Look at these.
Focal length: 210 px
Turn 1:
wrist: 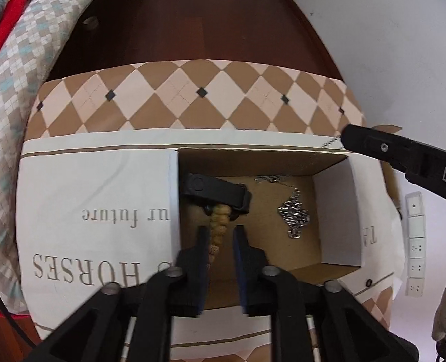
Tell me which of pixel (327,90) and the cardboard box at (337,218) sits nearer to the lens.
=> the cardboard box at (337,218)
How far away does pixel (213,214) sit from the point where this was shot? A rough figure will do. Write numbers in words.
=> seventeen centimetres
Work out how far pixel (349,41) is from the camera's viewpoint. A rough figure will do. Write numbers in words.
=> seventy-seven centimetres
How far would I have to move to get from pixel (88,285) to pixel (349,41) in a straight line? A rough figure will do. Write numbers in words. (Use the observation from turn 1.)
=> one hundred thirty-four centimetres
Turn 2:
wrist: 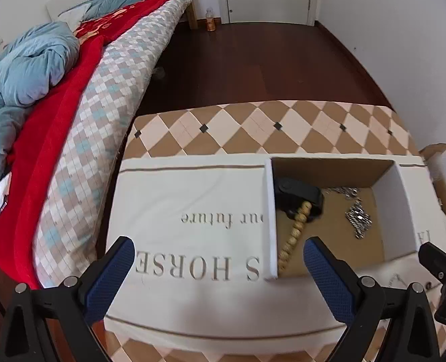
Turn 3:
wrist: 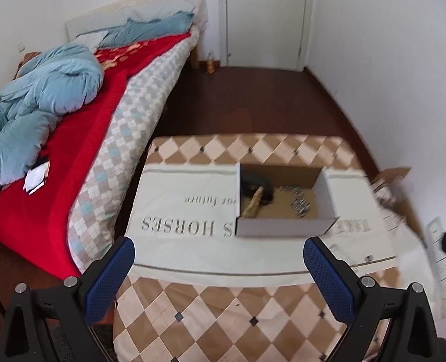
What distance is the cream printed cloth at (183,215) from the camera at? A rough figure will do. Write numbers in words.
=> forty centimetres
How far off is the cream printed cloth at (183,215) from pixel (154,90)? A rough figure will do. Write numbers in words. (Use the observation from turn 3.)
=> fifty-nine centimetres
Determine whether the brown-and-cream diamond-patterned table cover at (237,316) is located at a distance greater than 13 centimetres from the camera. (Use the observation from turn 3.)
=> yes
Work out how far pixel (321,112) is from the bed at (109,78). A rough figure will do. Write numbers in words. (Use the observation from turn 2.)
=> fifty centimetres
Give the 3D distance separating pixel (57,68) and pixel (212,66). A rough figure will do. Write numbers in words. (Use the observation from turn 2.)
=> one hundred centimetres
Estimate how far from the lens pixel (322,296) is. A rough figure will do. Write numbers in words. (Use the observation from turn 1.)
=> six centimetres
